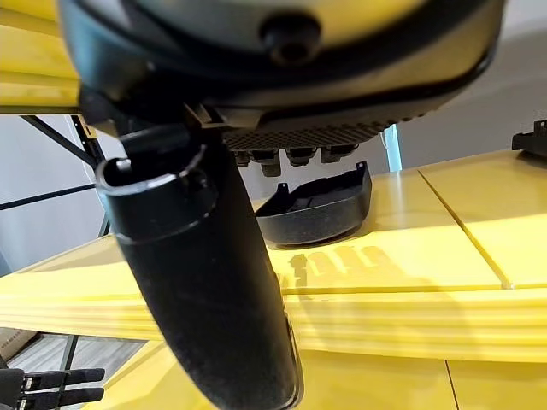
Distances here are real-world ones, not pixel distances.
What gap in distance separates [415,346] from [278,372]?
13.8 cm

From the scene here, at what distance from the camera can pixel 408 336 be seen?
174 millimetres

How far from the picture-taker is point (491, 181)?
0.341 metres

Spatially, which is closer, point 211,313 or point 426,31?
point 426,31

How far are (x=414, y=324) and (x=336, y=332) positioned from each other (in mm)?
54

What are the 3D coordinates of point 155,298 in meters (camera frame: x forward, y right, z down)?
(0.064, -0.029, 0.021)

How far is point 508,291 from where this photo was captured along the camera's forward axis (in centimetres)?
15.3

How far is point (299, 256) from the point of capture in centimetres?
26.8

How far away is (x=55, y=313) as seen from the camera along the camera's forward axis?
344mm

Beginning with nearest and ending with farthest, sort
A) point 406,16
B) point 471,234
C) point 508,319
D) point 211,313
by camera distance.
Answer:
point 406,16
point 211,313
point 508,319
point 471,234

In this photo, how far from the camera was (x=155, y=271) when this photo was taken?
0.200 ft

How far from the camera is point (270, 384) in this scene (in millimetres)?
80

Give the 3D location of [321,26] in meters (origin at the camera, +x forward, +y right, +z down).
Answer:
(0.046, 0.009, -0.033)

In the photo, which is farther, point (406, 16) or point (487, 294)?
point (487, 294)

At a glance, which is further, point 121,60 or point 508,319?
point 508,319

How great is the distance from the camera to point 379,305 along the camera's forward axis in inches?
6.91

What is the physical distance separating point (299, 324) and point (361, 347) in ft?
0.156

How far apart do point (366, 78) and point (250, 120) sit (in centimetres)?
2.6

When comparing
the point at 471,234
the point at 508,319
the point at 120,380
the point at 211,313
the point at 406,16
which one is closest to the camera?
the point at 406,16

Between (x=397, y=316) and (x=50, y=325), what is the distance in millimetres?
438

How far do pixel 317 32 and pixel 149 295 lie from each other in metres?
0.069

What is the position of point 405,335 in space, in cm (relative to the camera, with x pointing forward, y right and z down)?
(17.5, 9.0, 8.3)

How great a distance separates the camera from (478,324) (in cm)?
15.7
